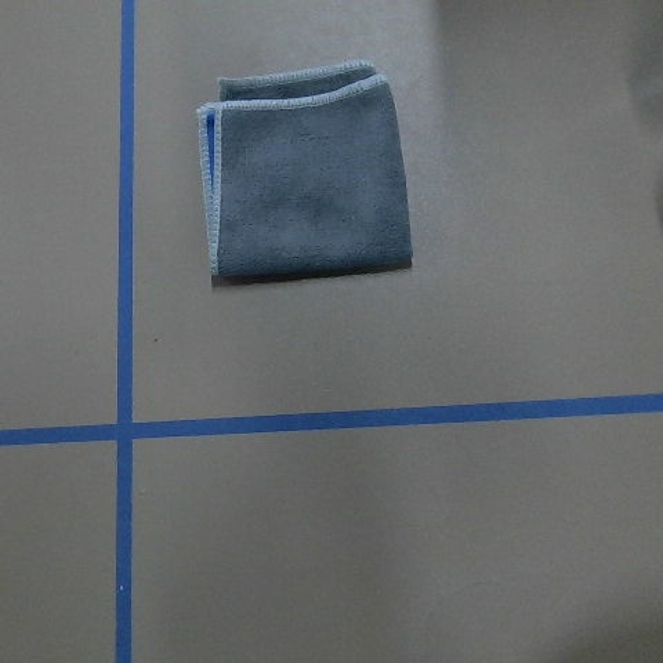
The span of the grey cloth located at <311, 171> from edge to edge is 12.7 cm.
